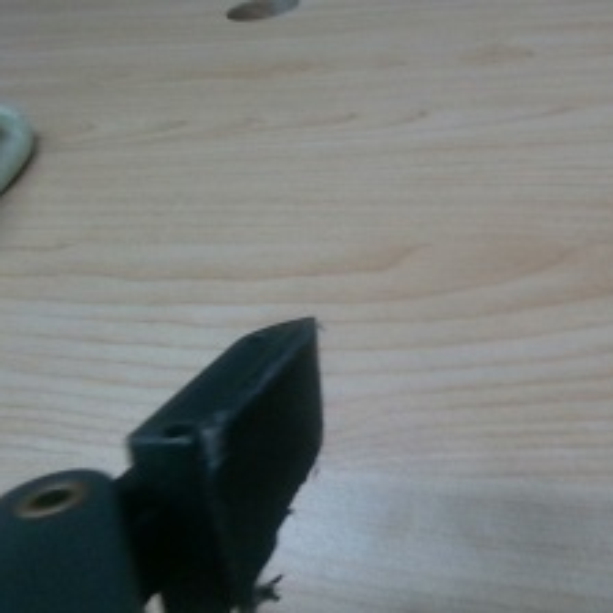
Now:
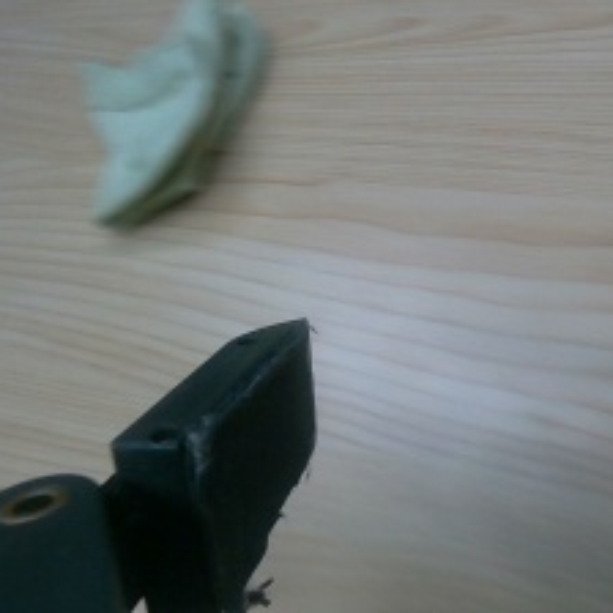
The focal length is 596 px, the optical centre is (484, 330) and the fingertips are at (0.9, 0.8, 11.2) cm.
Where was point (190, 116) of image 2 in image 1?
out of view
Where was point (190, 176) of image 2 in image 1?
out of view
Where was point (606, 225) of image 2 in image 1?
[305, 261]
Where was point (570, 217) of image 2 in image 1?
[278, 257]
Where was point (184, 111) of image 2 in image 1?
out of view
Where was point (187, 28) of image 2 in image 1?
out of view
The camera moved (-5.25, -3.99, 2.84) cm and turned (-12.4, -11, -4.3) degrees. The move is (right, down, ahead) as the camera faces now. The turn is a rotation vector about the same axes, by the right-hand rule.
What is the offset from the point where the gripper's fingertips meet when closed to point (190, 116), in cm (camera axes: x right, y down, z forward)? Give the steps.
Match in image 1: out of view, so can't triangulate
Estimated depth ≈ 20.6 cm
Right of the camera ≈ -10.3 cm
Down from the camera ≈ -7.5 cm
From the fingertips = (right, down, depth) − fingertips = (-10.3, -7.5, 20.6) − (0.9, 0.8, 11.2) = (-11.2, -8.3, 9.4) cm
Between the fingers? no
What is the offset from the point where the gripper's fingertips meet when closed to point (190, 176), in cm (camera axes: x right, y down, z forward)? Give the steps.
Match in image 1: out of view, so can't triangulate
Estimated depth ≈ 20.8 cm
Right of the camera = (x − centre x) × depth / focal length = (190 − 484) × 20.8 / 596 = -10.3 cm
Down from the camera = (y − centre y) × depth / focal length = (176 − 330) × 20.8 / 596 = -5.4 cm
From the fingertips = (right, down, depth) − fingertips = (-10.3, -5.4, 20.8) − (0.9, 0.8, 11.2) = (-11.2, -6.2, 9.6) cm
Between the fingers? no
